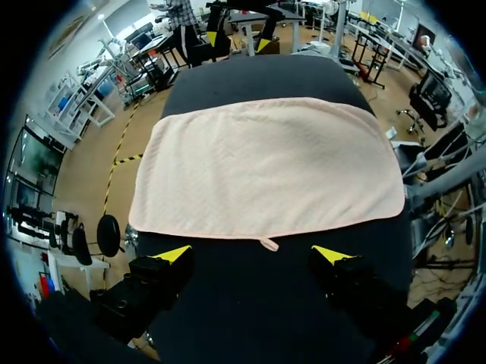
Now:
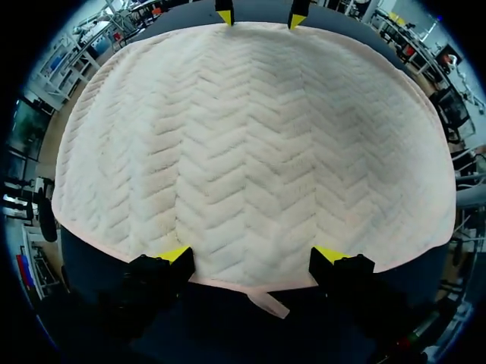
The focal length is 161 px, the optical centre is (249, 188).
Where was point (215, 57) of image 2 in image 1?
[232, 140]
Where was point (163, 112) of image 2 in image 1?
[216, 172]
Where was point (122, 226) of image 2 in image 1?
[203, 220]
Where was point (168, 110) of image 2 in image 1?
[218, 171]
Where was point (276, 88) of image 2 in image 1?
[261, 156]
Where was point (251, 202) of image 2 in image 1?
[257, 203]
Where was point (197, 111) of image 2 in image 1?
[231, 171]
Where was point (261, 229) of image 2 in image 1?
[261, 212]
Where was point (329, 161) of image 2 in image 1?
[285, 184]
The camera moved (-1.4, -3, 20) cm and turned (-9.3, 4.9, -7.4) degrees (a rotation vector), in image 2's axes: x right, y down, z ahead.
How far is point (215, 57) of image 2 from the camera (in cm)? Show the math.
In image 1: (232, 140)
Lens distortion: too large to triangulate
Depth by eye ~ 12.7 cm
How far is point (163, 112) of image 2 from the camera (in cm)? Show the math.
In image 1: (216, 172)
Lens distortion: too large to triangulate
Depth by eye ~ 11.6 cm
